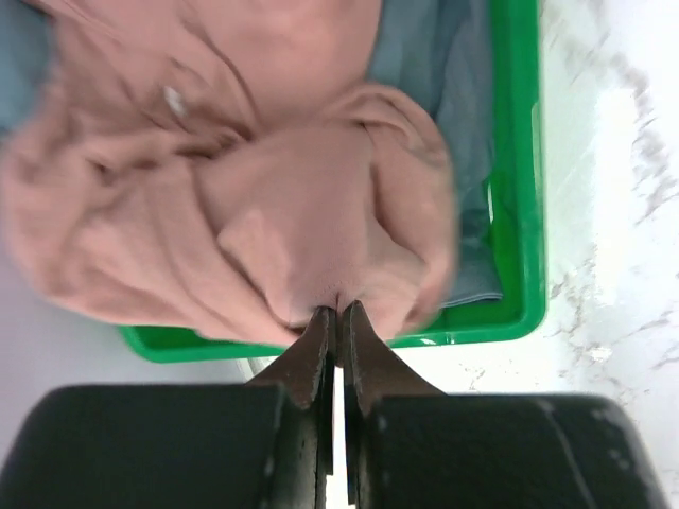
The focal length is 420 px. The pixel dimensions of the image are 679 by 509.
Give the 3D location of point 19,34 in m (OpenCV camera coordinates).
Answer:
(-0.150, -0.102, 0.190)

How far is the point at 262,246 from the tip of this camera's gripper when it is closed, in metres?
0.05

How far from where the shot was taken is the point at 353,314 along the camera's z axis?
0.416 ft

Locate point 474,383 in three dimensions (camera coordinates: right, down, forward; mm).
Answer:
(97, 95, 310)

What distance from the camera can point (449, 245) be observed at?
198 millimetres

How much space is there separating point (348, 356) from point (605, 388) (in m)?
0.28

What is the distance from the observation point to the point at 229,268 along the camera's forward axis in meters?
0.19

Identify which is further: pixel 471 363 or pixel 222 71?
pixel 471 363

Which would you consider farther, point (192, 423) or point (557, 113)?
point (557, 113)

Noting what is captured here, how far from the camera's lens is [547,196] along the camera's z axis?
0.781ft

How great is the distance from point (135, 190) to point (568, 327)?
27.3 cm

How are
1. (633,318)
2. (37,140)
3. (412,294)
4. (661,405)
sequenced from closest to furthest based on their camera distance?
(412,294) → (37,140) → (633,318) → (661,405)

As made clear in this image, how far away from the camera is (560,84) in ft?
0.69

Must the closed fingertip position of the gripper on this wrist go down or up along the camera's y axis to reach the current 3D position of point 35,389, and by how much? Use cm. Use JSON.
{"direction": "down", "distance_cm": 5.0}

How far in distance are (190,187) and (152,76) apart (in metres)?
0.07

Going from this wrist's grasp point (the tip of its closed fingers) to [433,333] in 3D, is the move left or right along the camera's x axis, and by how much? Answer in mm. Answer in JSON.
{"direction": "right", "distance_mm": 48}

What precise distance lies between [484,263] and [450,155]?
0.06m

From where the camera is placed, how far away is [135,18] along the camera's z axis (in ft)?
0.65

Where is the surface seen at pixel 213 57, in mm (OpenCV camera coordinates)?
(-65, -99, 205)

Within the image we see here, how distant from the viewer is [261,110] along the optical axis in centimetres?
22.0

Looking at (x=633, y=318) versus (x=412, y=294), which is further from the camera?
(x=633, y=318)

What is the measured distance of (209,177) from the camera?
201 millimetres

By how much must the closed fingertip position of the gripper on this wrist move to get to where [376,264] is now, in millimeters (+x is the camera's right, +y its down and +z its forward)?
(14, -15, 14)

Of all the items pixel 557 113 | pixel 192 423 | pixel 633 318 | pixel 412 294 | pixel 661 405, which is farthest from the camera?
pixel 661 405

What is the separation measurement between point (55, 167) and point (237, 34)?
4.23 inches

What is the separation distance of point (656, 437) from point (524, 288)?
0.704ft

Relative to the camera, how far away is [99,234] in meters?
0.20
